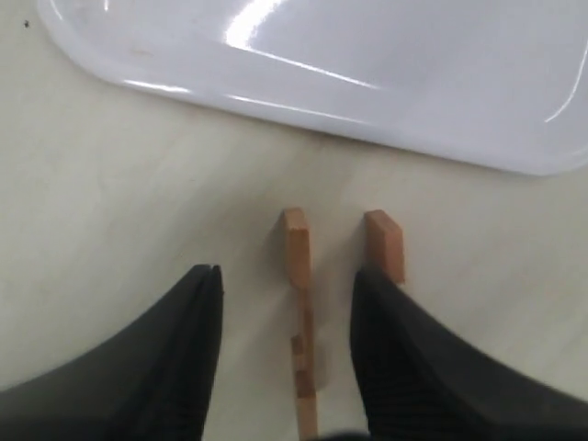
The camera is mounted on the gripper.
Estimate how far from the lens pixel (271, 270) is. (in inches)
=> about 6.6 inches
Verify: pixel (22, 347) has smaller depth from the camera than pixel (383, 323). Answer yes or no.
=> no
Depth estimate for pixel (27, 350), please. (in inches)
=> about 6.6 inches
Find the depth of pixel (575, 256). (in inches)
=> about 6.8 inches
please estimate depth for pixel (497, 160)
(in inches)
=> about 6.3 inches
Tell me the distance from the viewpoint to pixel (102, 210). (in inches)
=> about 6.2 inches
